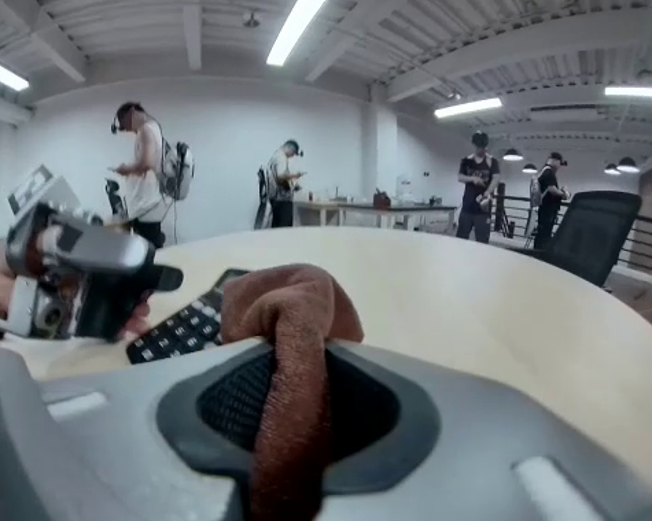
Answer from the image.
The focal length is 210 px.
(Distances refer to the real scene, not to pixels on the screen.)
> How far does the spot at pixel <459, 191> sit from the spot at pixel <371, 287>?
6.45 m.
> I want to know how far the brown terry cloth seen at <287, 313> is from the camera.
0.10 m.
